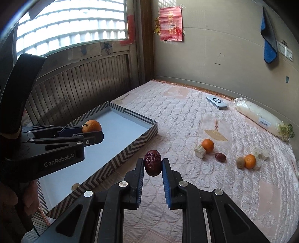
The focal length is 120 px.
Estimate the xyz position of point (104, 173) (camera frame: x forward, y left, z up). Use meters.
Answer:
(0.197, 0.085, -0.076)

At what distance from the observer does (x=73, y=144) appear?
0.09 meters

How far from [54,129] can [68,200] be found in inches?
5.01

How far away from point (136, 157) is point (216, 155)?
0.18 m

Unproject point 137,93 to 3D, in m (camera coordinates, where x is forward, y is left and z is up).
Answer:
(0.517, 0.058, 0.182)

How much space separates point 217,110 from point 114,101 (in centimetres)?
42.7

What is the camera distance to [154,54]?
0.72 m

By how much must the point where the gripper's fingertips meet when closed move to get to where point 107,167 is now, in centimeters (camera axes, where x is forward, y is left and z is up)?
(6.8, 8.1, -2.8)

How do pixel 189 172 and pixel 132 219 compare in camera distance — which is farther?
pixel 189 172

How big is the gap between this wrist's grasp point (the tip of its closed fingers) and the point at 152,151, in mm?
18

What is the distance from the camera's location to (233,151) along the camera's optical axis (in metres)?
0.24

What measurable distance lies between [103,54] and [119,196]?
610 mm

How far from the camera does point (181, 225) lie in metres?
0.14

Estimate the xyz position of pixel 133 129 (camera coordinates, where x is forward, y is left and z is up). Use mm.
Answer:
(316, 45, 9)

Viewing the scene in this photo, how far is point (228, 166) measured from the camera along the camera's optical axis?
0.690 feet

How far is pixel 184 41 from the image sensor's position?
559mm

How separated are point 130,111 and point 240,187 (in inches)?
13.55

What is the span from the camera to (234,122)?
13.18 inches

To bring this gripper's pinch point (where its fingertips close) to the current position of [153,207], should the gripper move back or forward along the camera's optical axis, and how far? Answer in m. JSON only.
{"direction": "forward", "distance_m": 0.035}

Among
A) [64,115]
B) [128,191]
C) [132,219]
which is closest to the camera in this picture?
[128,191]

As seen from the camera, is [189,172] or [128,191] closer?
[128,191]

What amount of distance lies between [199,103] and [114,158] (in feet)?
1.25

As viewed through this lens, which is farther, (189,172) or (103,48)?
(103,48)

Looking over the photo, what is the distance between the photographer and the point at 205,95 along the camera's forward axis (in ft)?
1.60

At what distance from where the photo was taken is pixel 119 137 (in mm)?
295

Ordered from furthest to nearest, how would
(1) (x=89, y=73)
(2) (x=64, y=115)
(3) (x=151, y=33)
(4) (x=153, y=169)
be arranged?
(3) (x=151, y=33)
(1) (x=89, y=73)
(2) (x=64, y=115)
(4) (x=153, y=169)

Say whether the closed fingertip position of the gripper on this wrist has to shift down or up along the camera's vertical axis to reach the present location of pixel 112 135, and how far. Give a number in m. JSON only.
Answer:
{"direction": "up", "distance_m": 0.029}
